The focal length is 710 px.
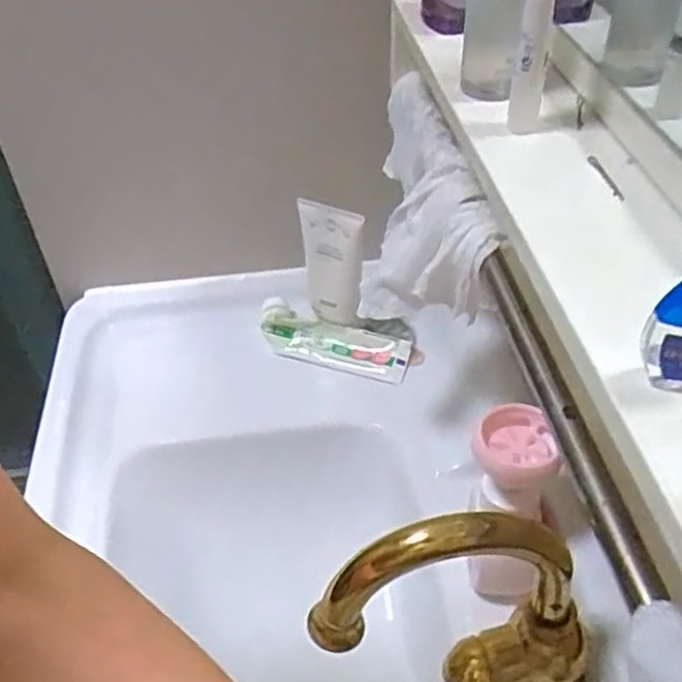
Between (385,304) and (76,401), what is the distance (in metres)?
0.379

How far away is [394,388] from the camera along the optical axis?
0.778 meters

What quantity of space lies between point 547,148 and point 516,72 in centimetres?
4.8

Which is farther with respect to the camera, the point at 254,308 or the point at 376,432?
the point at 254,308

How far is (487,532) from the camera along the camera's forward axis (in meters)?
0.393

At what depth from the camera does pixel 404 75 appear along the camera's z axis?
0.631m

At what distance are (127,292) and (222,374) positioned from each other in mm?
162

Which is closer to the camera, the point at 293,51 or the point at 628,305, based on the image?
the point at 628,305

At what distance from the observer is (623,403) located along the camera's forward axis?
0.902ft

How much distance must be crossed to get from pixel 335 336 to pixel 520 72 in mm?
424

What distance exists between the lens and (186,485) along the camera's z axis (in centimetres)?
73.3

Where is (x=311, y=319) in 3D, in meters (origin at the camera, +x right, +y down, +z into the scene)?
(-0.034, -0.024, 0.813)

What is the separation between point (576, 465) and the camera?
0.353 meters

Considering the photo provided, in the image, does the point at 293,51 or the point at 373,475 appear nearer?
the point at 373,475

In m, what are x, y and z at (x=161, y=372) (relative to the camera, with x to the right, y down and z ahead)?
(-0.198, 0.035, 0.786)

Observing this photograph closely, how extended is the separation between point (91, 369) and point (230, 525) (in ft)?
0.757

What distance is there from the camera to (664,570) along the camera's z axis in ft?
0.995

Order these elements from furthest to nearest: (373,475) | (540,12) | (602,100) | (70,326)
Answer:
(70,326), (373,475), (602,100), (540,12)

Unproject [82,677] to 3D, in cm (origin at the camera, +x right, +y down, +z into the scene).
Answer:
(-11.4, 14.8, 31.1)

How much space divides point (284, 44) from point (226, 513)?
1.826 ft

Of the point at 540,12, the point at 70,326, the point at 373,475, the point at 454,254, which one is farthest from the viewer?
the point at 70,326

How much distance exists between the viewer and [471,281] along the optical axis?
48.3 cm

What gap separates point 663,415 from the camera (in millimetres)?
270
